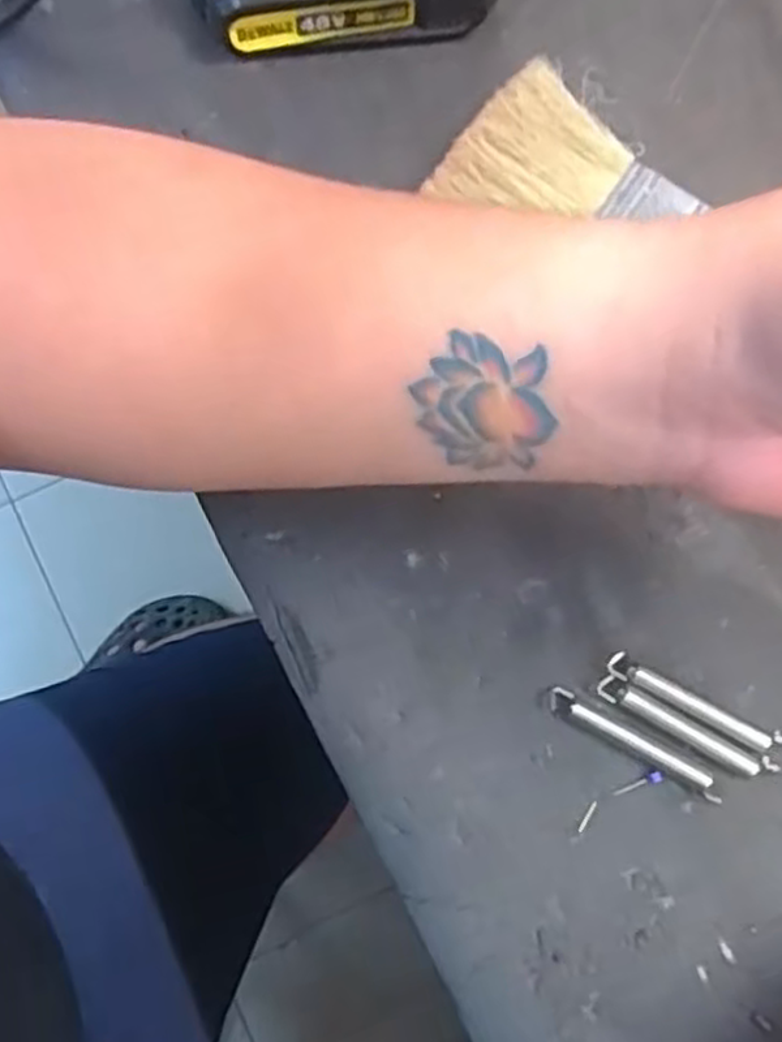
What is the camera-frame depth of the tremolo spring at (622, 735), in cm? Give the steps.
Opposite edges: (549, 693), (715, 791)
Physical size across the view ≈ 6.4 cm
Size in the image = √((715 − 549)² + (791 − 693)²) = 193 px
Focal length ≈ 890 px
Depth = focal length × physical size ÷ size in the image = 890 × 6.4 ÷ 193 = 29.5 cm
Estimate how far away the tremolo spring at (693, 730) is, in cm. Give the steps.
Opposite edges: (602, 683), (759, 775)
Physical size across the view ≈ 6.0 cm
Size in the image = √((759 − 602)² + (775 − 683)²) = 182 px
Depth = focal length × physical size ÷ size in the image = 890 × 6.0 ÷ 182 = 29.3 cm
